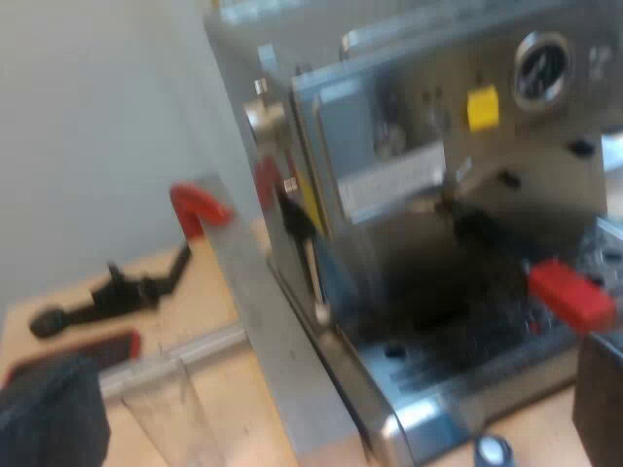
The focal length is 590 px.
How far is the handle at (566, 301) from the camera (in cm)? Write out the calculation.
Physical span ~ 2.7 cm
Edge pixels: (556, 315), (585, 277)
Span in the image = sqrt((585 - 556)**2 + (315 - 277)**2) = 48 px
Depth = focal length * physical span / span in the image = 590 * 2.7 / 48 = 33.2 cm
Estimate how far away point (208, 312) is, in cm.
68.8
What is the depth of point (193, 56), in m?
0.879
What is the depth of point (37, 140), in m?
0.847
